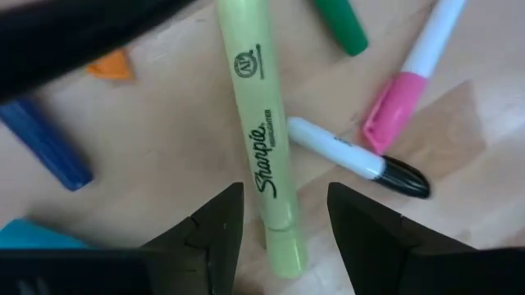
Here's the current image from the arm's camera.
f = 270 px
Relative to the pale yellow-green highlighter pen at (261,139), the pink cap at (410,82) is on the right in the image.
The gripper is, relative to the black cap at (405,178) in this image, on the left.
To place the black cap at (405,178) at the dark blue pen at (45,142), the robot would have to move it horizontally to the left in the image.
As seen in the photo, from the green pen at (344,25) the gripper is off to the left.
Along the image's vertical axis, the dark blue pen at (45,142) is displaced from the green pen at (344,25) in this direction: down.
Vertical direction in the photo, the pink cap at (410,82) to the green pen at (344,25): up.
